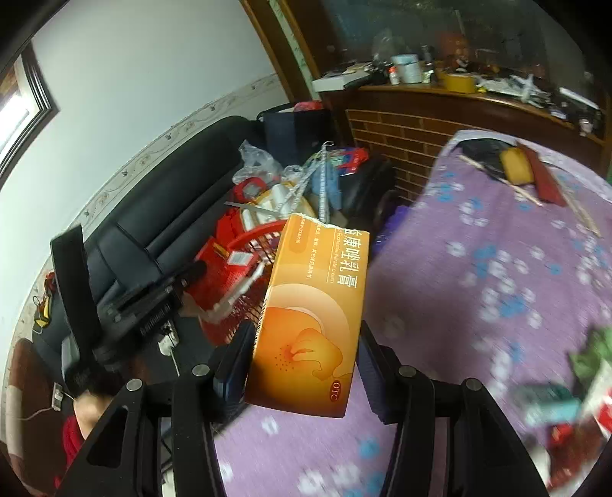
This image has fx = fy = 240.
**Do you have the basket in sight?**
Yes.

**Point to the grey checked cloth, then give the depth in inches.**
This photo doesn't show any grey checked cloth.

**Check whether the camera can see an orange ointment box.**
Yes.

